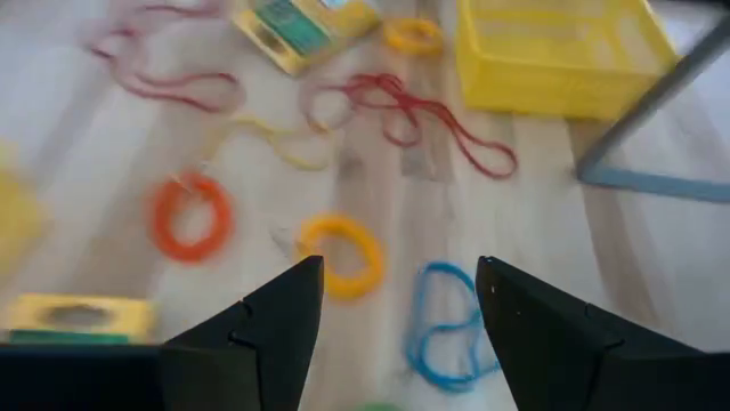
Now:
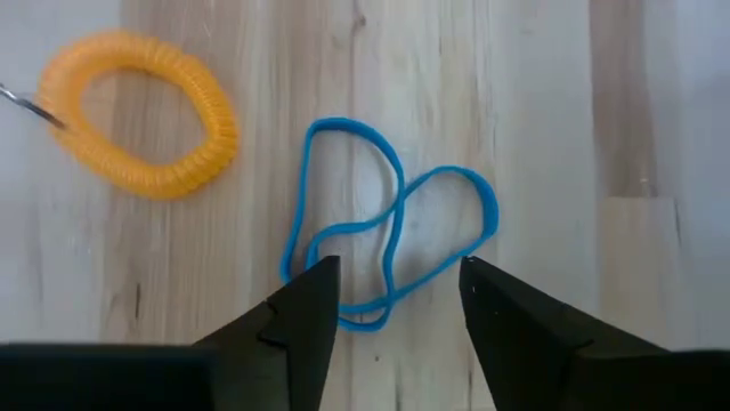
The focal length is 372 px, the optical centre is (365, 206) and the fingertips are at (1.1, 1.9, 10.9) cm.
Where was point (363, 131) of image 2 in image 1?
[454, 271]
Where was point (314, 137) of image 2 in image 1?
[426, 273]
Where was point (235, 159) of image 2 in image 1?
[382, 281]
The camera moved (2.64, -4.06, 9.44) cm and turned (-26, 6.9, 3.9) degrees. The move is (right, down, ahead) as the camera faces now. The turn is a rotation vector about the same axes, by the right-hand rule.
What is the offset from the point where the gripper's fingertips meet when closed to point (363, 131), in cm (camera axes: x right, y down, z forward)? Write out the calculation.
In image 1: (454, 271)
Lens distortion: small
With the camera's turn undone = (454, 271) rotated by (26, -6.9, -3.9) degrees = (407, 94)
Parallax in x = 407 − 363 = 44 px
Pixels from centre = 407 − 365 = 42 px
Depth = (focal length × move right − pixels from centre × move ahead) ÷ parallax = (372 × 2.64 − 42 × 9.44) ÷ 44 = (982.08 − 396.48) ÷ 44 = 585.6 ÷ 44 = 13.3 cm
Right of the camera = (x − centre x) × depth ÷ focal length = (363 − 365) × 13.3 ÷ 372 = -0.1 cm
Down from the camera = (y − centre y) × depth ÷ focal length = (131 − 206) × 13.3 ÷ 372 = -2.7 cm
From the fingertips = (right, down, depth) − fingertips = (-0.1, -2.7, 13.3) − (1.1, 1.9, 10.9) = (-1.2, -4.6, 2.4) cm
Between the fingers? no
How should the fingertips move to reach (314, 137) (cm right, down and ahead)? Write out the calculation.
In image 1: (426, 273)
Lens distortion: small
With the camera's turn undone = (426, 273) rotated by (26, -6.9, -3.9) degrees = (379, 98)
Parallax in x = 379 − 314 = 65 px
Pixels from centre = 379 − 365 = 14 px
Depth = (focal length × move right − pixels from centre × move ahead) ÷ parallax = (372 × 2.64 − 14 × 9.44) ÷ 65 = (982.08 − 132.16) ÷ 65 = 849.92 ÷ 65 = 13.1 cm
Right of the camera = (x − centre x) × depth ÷ focal length = (314 − 365) × 13.1 ÷ 372 = -1.8 cm
Down from the camera = (y − centre y) × depth ÷ focal length = (137 − 206) × 13.1 ÷ 372 = -2.4 cm
From the fingertips = (right, down, depth) − fingertips = (-1.8, -2.4, 13.1) − (1.1, 1.9, 10.9) = (-2.9, -4.3, 2.2) cm
Between the fingers? no
